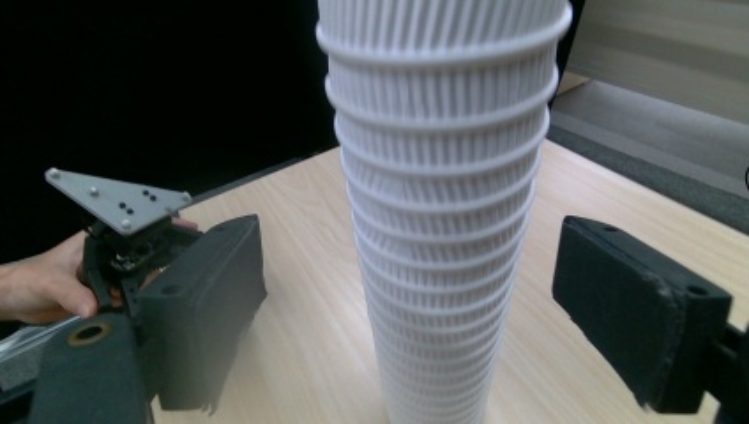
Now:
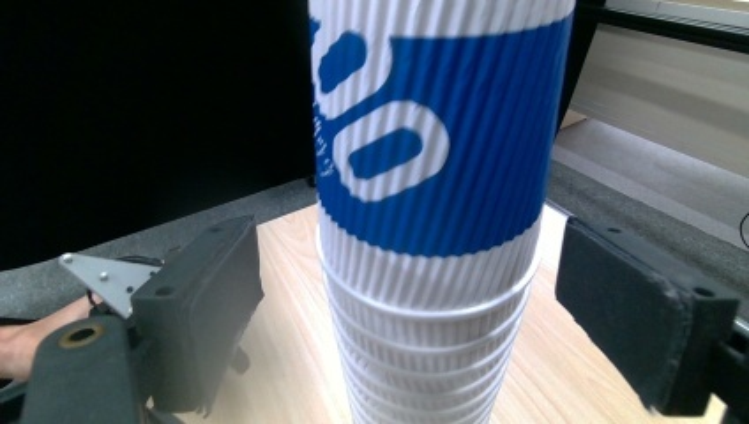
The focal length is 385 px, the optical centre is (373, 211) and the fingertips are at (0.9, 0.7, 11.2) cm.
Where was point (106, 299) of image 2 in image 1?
[98, 213]
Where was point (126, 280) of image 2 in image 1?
[117, 196]
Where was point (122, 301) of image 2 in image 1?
[115, 216]
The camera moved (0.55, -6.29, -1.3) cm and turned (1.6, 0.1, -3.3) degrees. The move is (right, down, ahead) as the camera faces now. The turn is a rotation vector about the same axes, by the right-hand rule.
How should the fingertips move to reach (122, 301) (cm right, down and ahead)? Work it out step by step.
Match in image 1: (115, 216)
Lens distortion: small
Corrected for the turn = (115, 216) rotated by (-1.6, -0.1, 3.3) degrees = (114, 212)
Disparity in y = 212 - 301 = -89 px
Pixels from centre = 212 - 211 = 1 px
Depth = (focal length * move down - pixels from centre * move ahead) / disparity = (385 * (-6.29) - 1 * (-1.3)) / (-89) = (-2421.65 - (-1.3)) / (-89) = -2420.35 / (-89) = 27.2 cm
Right of the camera: about -17.9 cm
Down from the camera: about 6.4 cm
From the fingertips = (right, down, depth) - fingertips = (-17.9, 6.4, 27.2) - (0.9, 0.7, 11.2) = (-18.8, 5.7, 16.0) cm
Would the fingertips close on that exact spot? no
